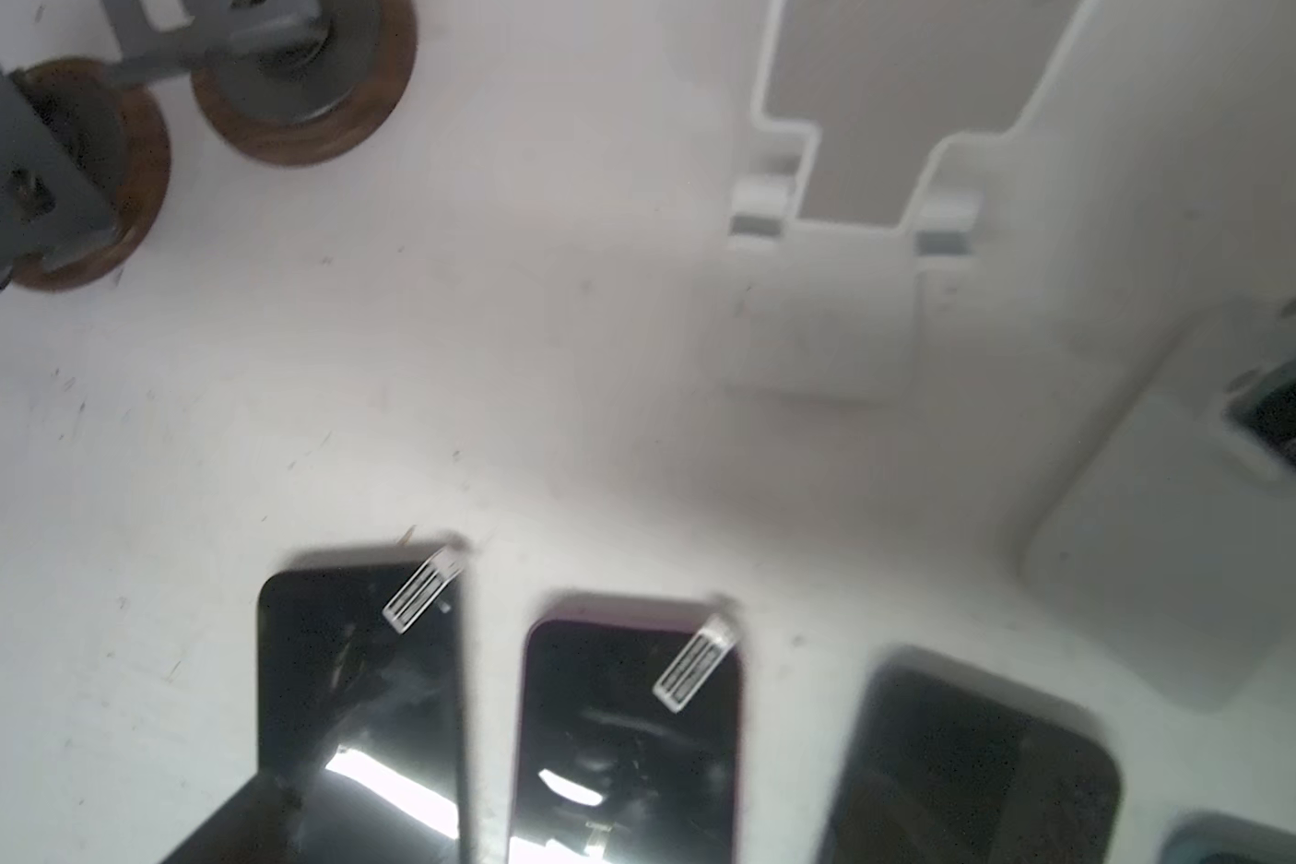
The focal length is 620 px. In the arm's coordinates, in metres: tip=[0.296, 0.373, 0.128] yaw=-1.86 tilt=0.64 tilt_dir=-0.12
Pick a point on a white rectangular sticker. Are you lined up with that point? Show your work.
White rectangular sticker: at (712, 640)
Spot straight below the gripper: (611, 680)
Error right in the image ≈ 0.032 m
Error up in the image ≈ 0.013 m
Image right, in the arm's axes = (cos(yaw), sin(yaw)) = (cos(-1.86), sin(-1.86)) = (-0.285, -0.958)
Image up, in the arm's axes = (-sin(yaw), cos(yaw)) = (0.958, -0.285)
Move = error right × image right + error up × image up = 0.032 × (-0.285, -0.958) + 0.013 × (0.958, -0.285) = (0.003, -0.034) m
New position = tip + move = (0.296, 0.373) + (0.003, -0.034) = (0.299, 0.339) m
Distance to move = √(0.003² + (-0.034)²) = 0.034 m
Lined up (within 0.02 m)? 0.034 ≥ 0.02, so no
